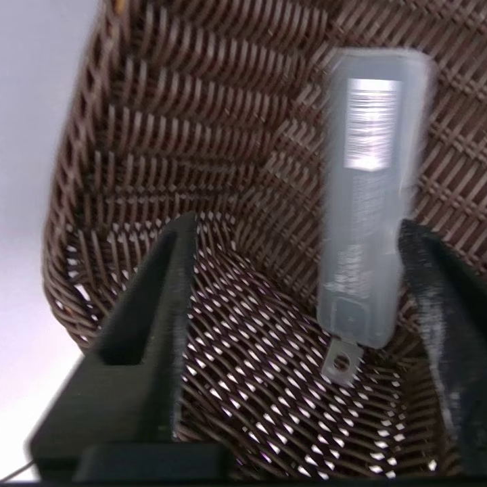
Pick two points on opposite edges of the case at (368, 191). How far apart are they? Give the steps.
Actual size ≈ 14.8 cm
Edges: (348, 384), (384, 49)
Size in pixels = √((384 − 348)² + (384 − 49)²) = 337 px
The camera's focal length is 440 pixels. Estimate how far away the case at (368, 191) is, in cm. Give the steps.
Depth = focal length × actual size ÷ size in pixels = 440 × 14.8 ÷ 337 = 19.3 cm
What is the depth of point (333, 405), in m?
0.197
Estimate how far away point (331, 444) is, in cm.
18.1
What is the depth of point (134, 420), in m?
0.072
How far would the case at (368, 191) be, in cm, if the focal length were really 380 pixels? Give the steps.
Depth = focal length × actual size ÷ size in pixels = 380 × 14.8 ÷ 337 = 16.7 cm
